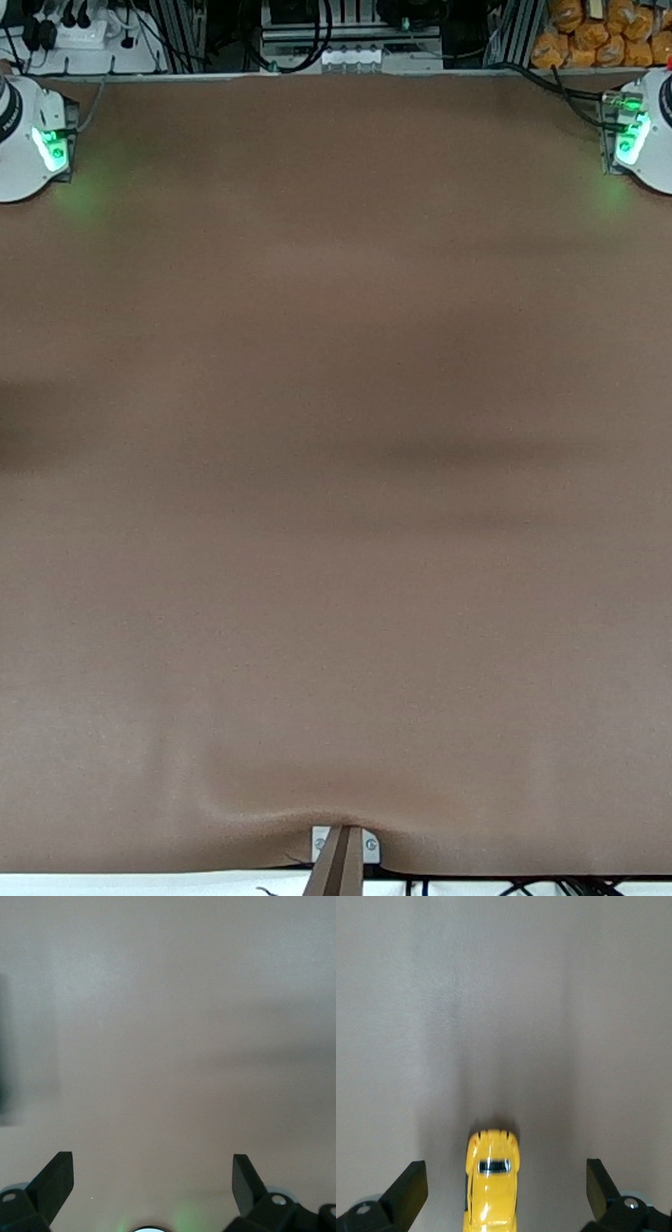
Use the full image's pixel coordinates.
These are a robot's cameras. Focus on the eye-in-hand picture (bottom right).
Point (443, 941): less than 18 inches from camera? Answer: Yes
what depth is point (472, 1126) at
(Unit: inches) Tell me briefly. Answer: That's 9.6 inches.
What's the z-distance of the yellow beetle car seen at (491, 1185) from the camera (inches)? Tell me briefly. Answer: That's 7.8 inches.
please estimate depth for point (512, 1099)
(Unit: inches) Tell me briefly. Answer: That's 9.6 inches.
What is the Euclidean distance between the yellow beetle car seen at (491, 1185) and point (472, 1126) (inches)? Tell me briefly. Answer: Roughly 2.3 inches.
Depth of point (654, 950) from the viewer (inches)? Tell me briefly. Answer: Close to 9.6 inches.
So how far away from us is point (487, 933) in this picture (inches)? Tell me briefly. Answer: About 9.0 inches.
